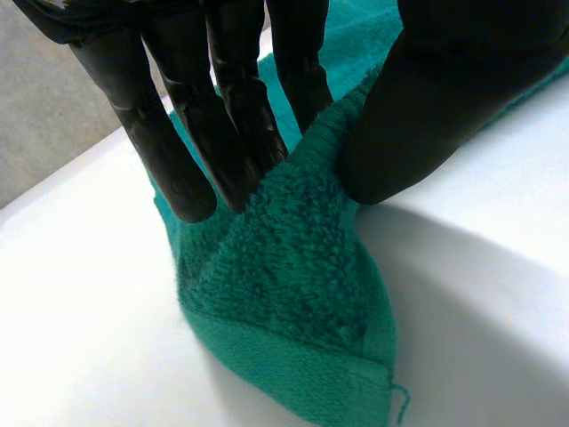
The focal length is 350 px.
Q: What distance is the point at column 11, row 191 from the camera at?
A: Roughly 57.4 cm
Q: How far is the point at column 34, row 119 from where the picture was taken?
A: Roughly 55.4 cm
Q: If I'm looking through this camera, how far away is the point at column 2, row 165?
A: Roughly 55.7 cm
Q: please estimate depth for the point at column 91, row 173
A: Roughly 48.7 cm
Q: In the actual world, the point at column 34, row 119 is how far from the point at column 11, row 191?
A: Roughly 12.7 cm
